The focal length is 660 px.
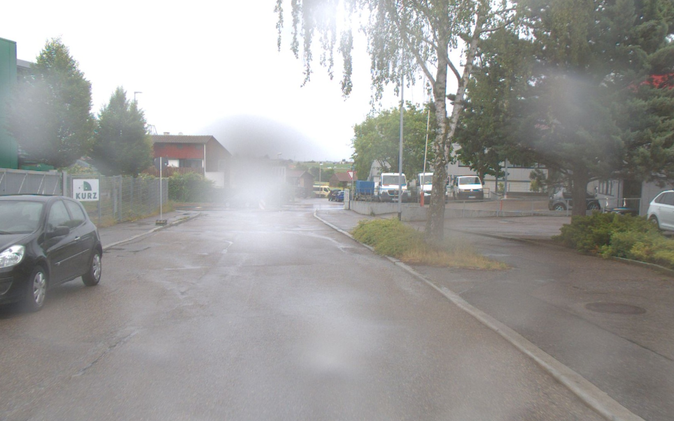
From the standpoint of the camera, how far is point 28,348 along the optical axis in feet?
22.0

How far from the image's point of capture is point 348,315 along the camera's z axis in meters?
8.51

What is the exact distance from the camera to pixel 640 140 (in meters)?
15.2

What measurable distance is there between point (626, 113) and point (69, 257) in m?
11.9

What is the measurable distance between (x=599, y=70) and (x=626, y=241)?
14.0 feet

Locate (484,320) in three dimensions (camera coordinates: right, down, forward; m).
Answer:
(1.85, 1.31, 8.35)

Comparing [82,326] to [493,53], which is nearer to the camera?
[82,326]

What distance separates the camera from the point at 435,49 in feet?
46.1

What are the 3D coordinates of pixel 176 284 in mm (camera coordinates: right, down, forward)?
(-2710, 1200, 11241)

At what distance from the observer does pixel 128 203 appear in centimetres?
3308

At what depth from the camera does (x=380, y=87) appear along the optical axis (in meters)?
16.2

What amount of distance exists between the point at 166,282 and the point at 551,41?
10141mm

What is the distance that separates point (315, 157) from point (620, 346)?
5072cm

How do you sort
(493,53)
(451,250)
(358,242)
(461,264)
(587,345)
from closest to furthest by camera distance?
(587,345) → (461,264) → (451,250) → (493,53) → (358,242)

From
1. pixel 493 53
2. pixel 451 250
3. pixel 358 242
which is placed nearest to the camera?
pixel 451 250

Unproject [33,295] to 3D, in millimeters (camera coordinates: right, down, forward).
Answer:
(-3872, 1039, 8452)

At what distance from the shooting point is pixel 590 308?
866cm

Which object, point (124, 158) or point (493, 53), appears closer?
point (493, 53)

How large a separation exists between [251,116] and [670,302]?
181 ft

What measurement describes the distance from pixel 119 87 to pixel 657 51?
36407 millimetres

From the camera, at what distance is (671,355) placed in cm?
623

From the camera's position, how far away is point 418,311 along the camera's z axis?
8830 millimetres

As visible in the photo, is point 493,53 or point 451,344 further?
point 493,53
